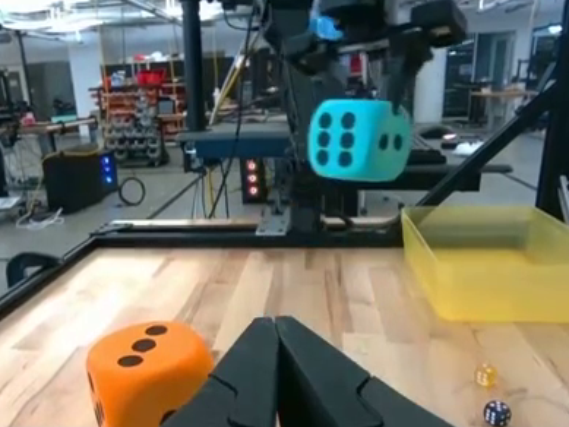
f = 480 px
- For the orange-red die @ <148, 363> to reach the translucent yellow bin @ <483, 247>, which vertical direction in the image does it need to move?
= up
- To get the orange-red die @ <148, 363> onto the teal die @ <360, 146>, is the required image direction down or up?
= up
- Judging by the photo, is the teal die @ <360, 146> more to the left or more to the right than the translucent yellow bin @ <483, 247>?
= left
- Compared with the teal die @ <360, 146>, which side is the orange-red die @ <148, 363> on in the image, left or right?
= left
- From the camera's viewpoint, does the translucent yellow bin @ <483, 247> sit closer or farther than the orange-red die @ <148, 363>?
= farther
